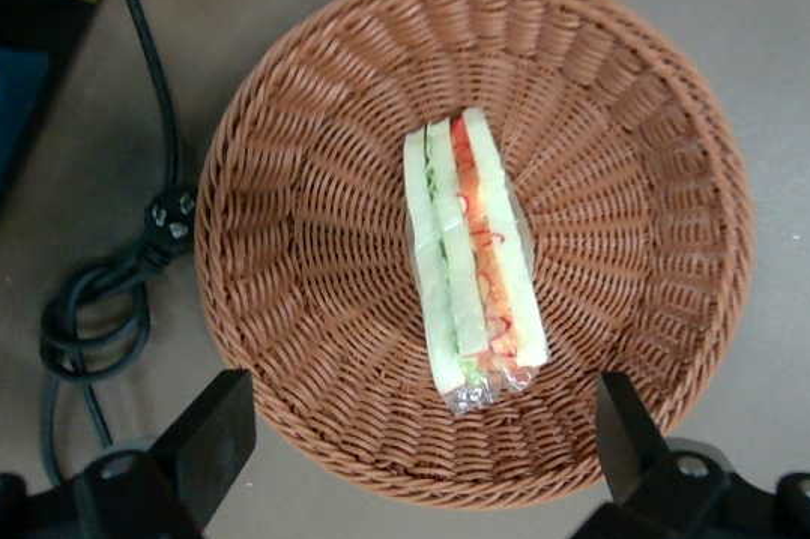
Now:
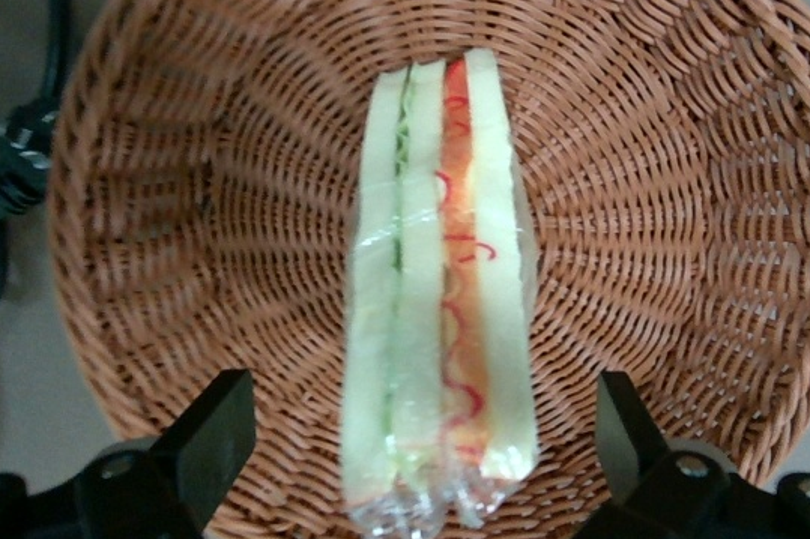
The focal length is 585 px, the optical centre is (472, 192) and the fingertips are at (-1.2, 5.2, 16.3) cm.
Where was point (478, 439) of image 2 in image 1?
[512, 345]
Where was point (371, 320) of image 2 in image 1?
[435, 289]
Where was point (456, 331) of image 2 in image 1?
[488, 287]
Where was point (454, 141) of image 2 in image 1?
[465, 172]
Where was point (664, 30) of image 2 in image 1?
[594, 75]
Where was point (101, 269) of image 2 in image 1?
[234, 297]
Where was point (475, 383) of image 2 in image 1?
[505, 314]
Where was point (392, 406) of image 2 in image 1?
[457, 335]
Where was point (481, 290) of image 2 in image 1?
[499, 260]
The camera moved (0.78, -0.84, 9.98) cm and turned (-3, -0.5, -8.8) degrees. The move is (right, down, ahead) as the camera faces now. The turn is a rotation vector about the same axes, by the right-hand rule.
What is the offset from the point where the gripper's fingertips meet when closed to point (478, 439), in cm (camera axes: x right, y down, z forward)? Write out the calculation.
In image 1: (512, 345)
Lens distortion: small
Corrected for the turn = (512, 345) rotated by (3, 0.5, 8.8) degrees = (495, 317)
Shift in y = 317 - 439 = -122 px
Pixels from centre = 317 - 192 = 125 px
Depth = (focal length · move down - pixels from centre · move ahead) / shift = (585 · (-0.84) - 125 · 9.98) / (-122) = (-491.4 - 1247.5) / (-122) = -1738.9 / (-122) = 14.3 cm
Right of the camera = (x - centre x) · depth / focal length = (478 - 472) · 14.3 / 585 = 0.1 cm
Down from the camera = (y - centre y) · depth / focal length = (439 - 192) · 14.3 / 585 = 6.0 cm
Offset = (right, down, depth) - fingertips = (0.1, 6.0, 14.3) - (-1.2, 5.2, 16.3) = (1.3, 0.8, -2.0) cm
Between the fingers? yes
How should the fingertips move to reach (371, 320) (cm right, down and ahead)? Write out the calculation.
In image 1: (435, 289)
Lens distortion: small
Corrected for the turn = (435, 289) rotated by (3, 0.5, 8.8) degrees = (428, 251)
Shift in y = 251 - 320 = -69 px
Pixels from centre = 251 - 192 = 59 px
Depth = (focal length · move down - pixels from centre · move ahead) / shift = (585 · (-0.84) - 59 · 9.98) / (-69) = (-491.4 - 588.82) / (-69) = -1080.22 / (-69) = 15.7 cm
Right of the camera = (x - centre x) · depth / focal length = (371 - 472) · 15.7 / 585 = -2.7 cm
Down from the camera = (y - centre y) · depth / focal length = (320 - 192) · 15.7 / 585 = 3.4 cm
Offset = (right, down, depth) - fingertips = (-2.7, 3.4, 15.7) - (-1.2, 5.2, 16.3) = (-1.5, -1.8, -0.6) cm
Between the fingers? no
